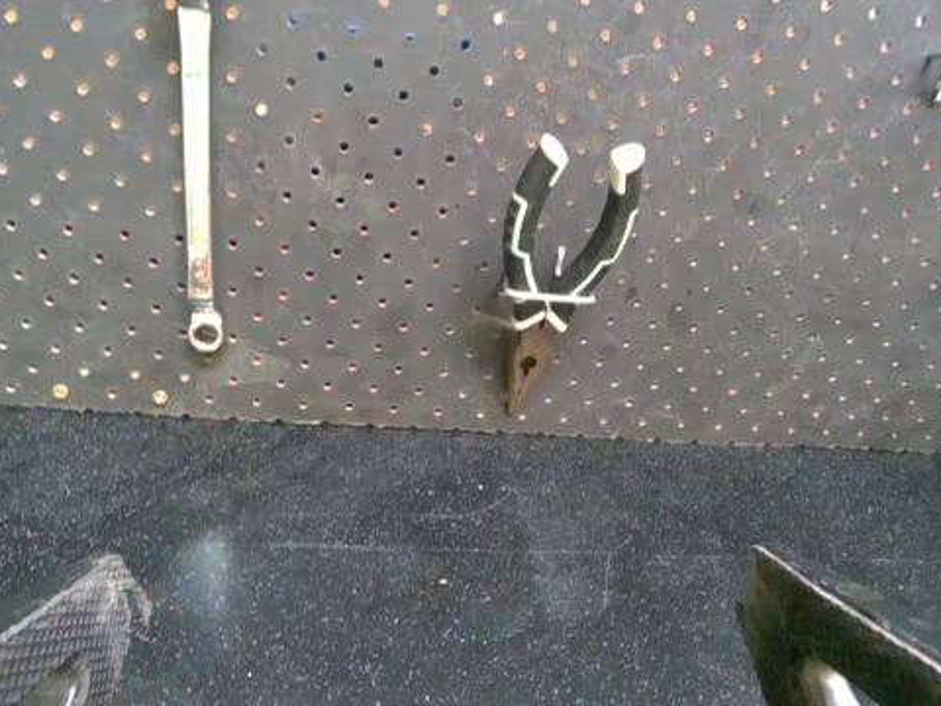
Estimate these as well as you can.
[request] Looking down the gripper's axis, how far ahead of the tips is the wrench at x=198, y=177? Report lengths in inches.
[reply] The wrench at x=198, y=177: 8.8 inches.
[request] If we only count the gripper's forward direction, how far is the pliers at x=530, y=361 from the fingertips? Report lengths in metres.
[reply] 0.252 metres ahead.
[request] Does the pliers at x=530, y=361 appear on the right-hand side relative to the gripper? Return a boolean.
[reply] True
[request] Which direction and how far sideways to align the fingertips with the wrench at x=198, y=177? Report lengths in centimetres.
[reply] I'd say 11.8 centimetres to the left.
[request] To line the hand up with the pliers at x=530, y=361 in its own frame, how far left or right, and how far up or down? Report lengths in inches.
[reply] Shift 1.8 inches to the right and 3.5 inches down.
